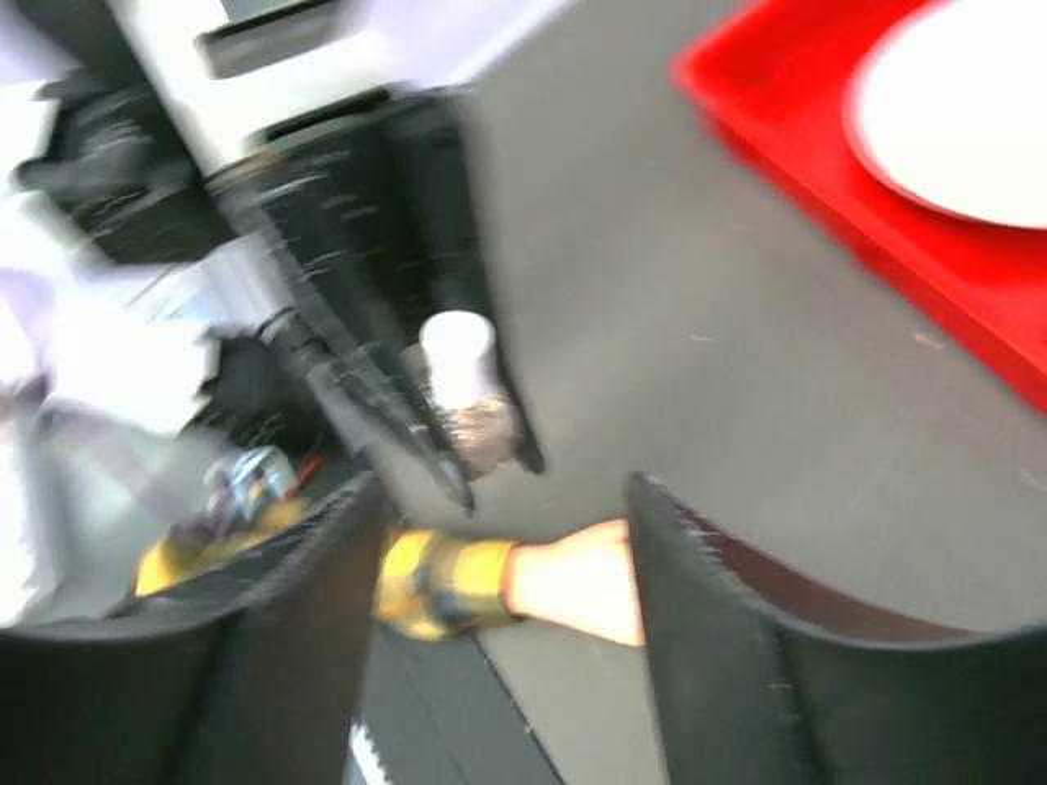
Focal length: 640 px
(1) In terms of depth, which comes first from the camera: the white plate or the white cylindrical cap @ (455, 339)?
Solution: the white cylindrical cap
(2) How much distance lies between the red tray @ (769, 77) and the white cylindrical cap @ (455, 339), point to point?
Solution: About 0.534 m.
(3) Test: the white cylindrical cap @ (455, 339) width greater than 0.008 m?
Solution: Yes.
